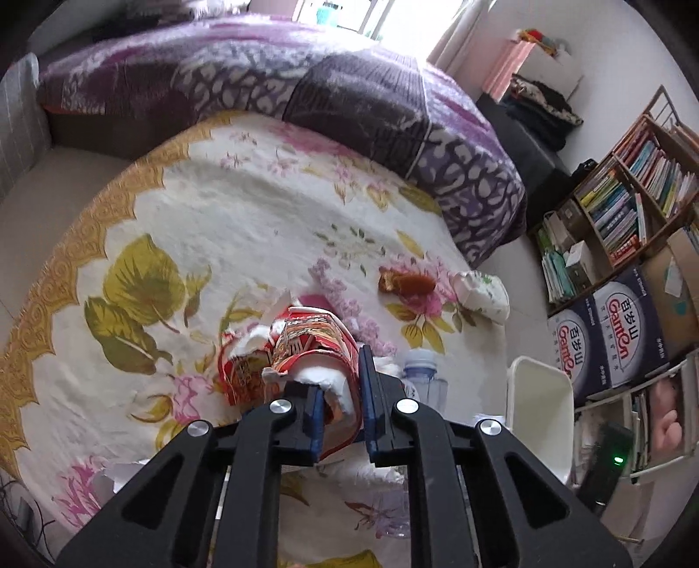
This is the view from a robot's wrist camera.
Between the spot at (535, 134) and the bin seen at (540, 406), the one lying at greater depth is the spot at (535, 134).
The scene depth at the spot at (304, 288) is 0.28 metres.
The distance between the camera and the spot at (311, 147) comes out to 0.39 metres.
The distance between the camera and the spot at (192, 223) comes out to 0.26 metres.
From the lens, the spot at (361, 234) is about 0.33 metres away.
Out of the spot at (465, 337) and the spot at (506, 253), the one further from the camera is the spot at (506, 253).
